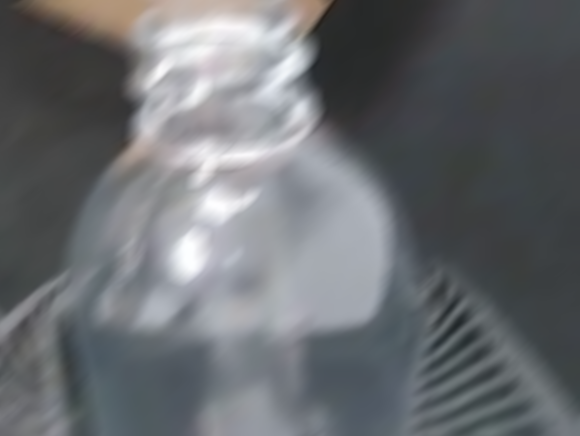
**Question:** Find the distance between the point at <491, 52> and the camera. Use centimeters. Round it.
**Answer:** 25

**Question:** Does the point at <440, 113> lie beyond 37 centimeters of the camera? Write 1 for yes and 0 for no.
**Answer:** 0

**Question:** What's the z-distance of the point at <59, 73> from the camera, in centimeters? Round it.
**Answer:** 23

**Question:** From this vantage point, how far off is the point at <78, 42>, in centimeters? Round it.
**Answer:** 24

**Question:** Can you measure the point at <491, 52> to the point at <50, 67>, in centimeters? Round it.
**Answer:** 13

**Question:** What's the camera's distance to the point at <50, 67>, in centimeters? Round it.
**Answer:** 23

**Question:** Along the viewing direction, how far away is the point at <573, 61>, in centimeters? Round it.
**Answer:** 25

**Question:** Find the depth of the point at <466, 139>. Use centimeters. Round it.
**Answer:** 24

